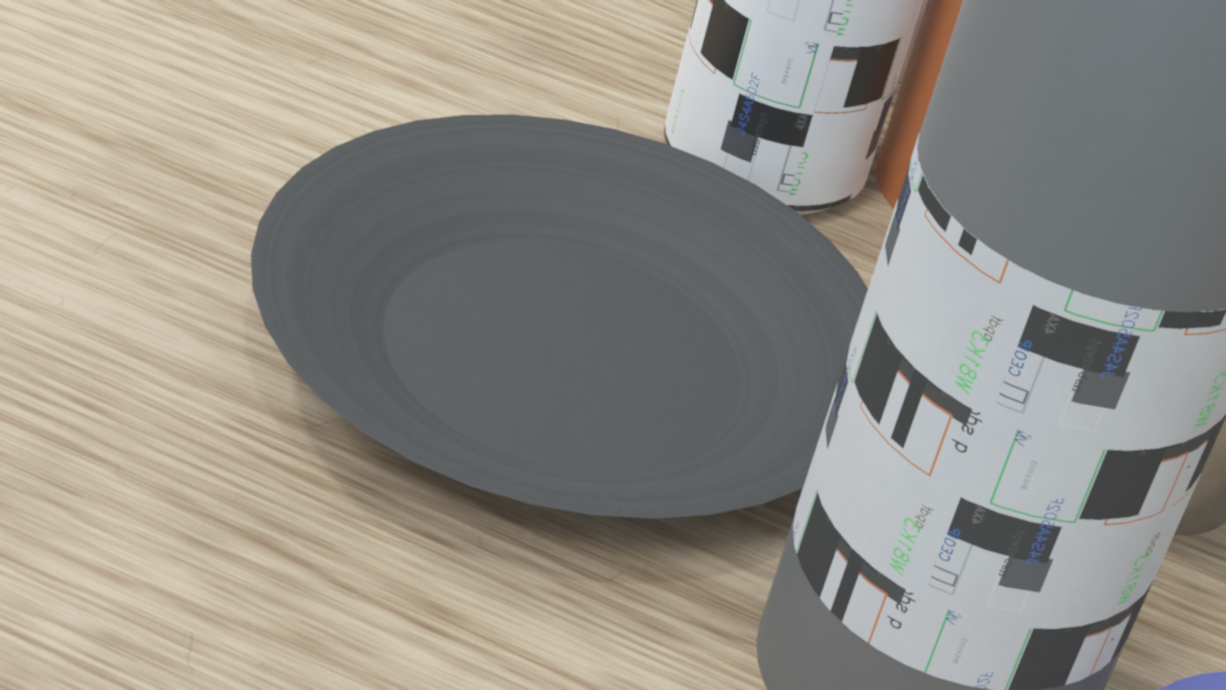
Of the spot at (294, 138) and the spot at (326, 579), which has the smaller depth?
Options: the spot at (294, 138) | the spot at (326, 579)
Answer: the spot at (326, 579)
camera to the plate at pixel (560, 313) distance pls
Options: 0.518 m | 0.772 m
Answer: 0.772 m
does the spot at (869, 332) sit further than 0.9 m away from the lens
Options: Yes | No
Answer: No
In terms of depth, which comes first from the camera: the spot at (1186, 342) or the spot at (461, 266)?
Options: the spot at (1186, 342) | the spot at (461, 266)
Answer: the spot at (1186, 342)
Looking at this photo, what's the depth of the spot at (1222, 435)?
Options: 0.725 m | 0.376 m
Answer: 0.725 m
